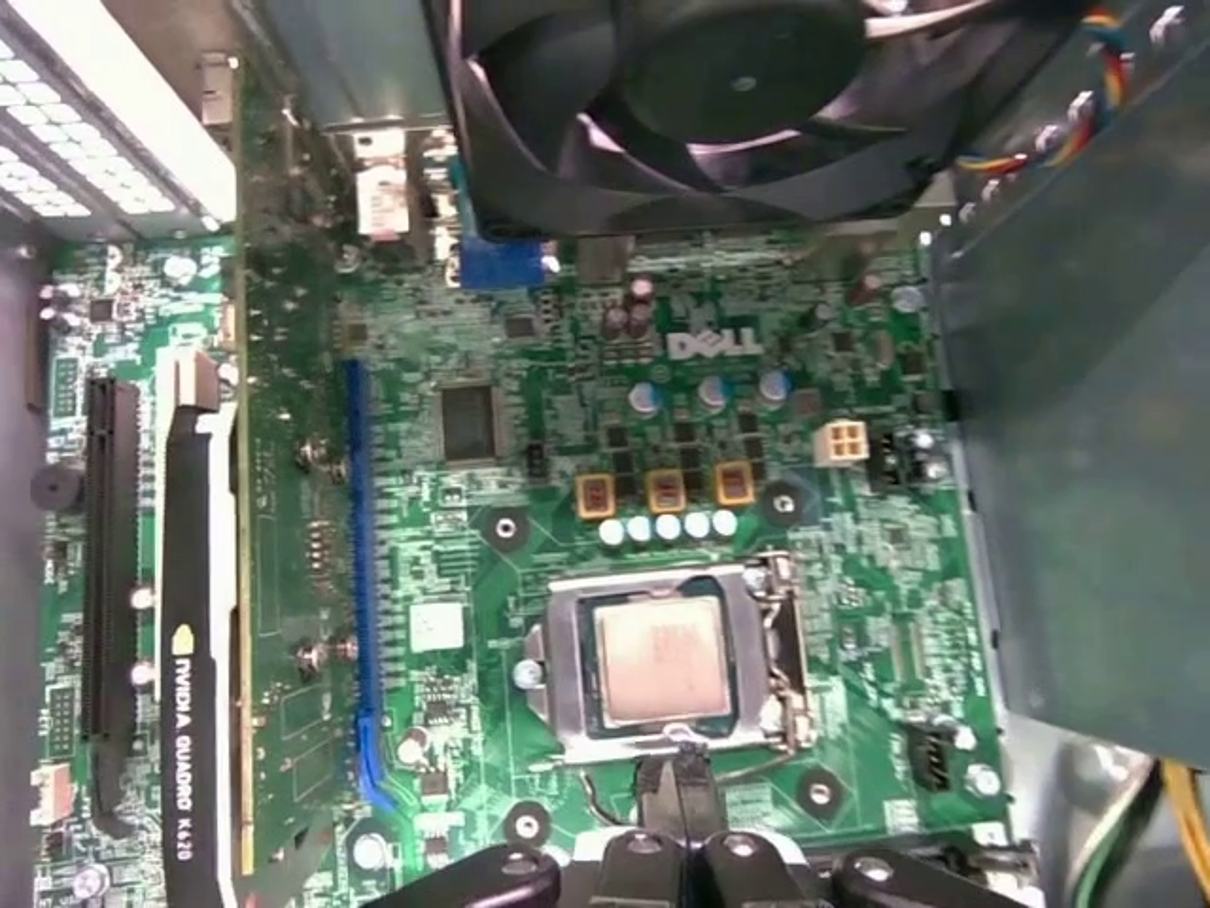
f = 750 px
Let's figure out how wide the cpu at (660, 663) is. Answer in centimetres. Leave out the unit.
3.2
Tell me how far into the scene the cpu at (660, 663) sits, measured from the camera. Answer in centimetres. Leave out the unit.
19.0
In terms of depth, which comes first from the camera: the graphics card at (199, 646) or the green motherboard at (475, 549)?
graphics card
